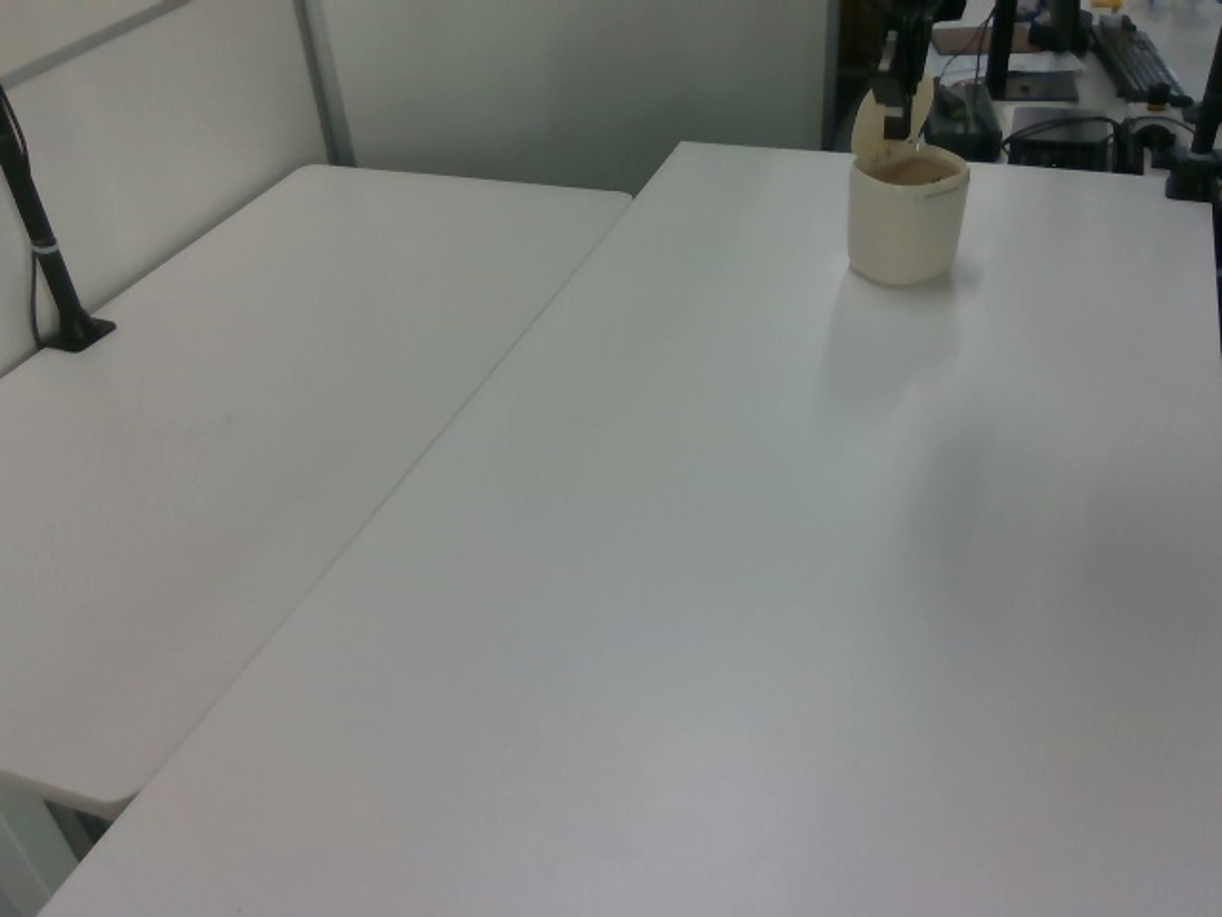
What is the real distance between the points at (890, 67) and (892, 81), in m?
0.012
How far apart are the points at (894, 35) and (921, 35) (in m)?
0.028
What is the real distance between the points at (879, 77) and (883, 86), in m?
0.016
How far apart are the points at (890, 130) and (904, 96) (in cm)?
5.2
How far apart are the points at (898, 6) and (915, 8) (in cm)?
1.5
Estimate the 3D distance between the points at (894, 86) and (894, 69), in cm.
2.0
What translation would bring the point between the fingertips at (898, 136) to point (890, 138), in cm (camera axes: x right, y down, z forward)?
-0.8, 0.3, -0.3
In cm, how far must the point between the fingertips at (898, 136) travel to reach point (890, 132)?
1.8
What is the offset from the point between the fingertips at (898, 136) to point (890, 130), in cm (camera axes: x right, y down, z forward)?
-1.1, -0.1, -1.5
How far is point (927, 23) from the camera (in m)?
1.038
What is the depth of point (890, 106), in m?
1.073
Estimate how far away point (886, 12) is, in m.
1.000
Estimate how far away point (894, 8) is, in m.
0.994
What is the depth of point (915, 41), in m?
1.022
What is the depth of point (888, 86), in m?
1.029
